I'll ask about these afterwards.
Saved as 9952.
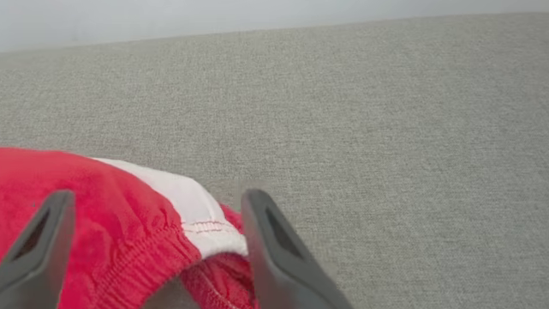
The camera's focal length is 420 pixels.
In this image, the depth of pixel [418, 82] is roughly 31.3 centimeters.
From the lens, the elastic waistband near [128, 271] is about 13.4 centimeters away.
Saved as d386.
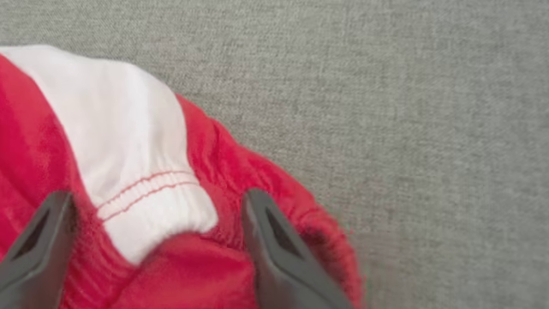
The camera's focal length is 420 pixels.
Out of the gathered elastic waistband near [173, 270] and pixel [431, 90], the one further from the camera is pixel [431, 90].
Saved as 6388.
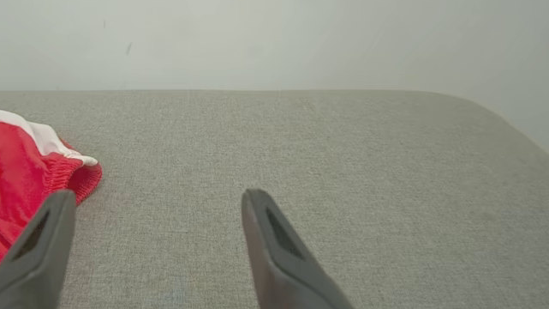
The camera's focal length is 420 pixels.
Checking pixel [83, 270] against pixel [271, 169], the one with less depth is pixel [83, 270].
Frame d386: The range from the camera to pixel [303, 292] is 7.8 centimeters.
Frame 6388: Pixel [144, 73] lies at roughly 59.2 centimeters from the camera.
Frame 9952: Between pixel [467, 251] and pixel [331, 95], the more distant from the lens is pixel [331, 95].
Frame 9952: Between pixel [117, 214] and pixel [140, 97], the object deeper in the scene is pixel [140, 97].
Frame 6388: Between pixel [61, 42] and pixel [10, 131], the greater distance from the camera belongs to pixel [61, 42].
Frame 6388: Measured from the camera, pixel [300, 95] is 47.7 centimeters away.
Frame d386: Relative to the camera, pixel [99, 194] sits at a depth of 9.1 centimeters.
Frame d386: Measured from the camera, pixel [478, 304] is 10.0 centimeters away.
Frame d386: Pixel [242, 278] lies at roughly 9.1 centimeters from the camera.
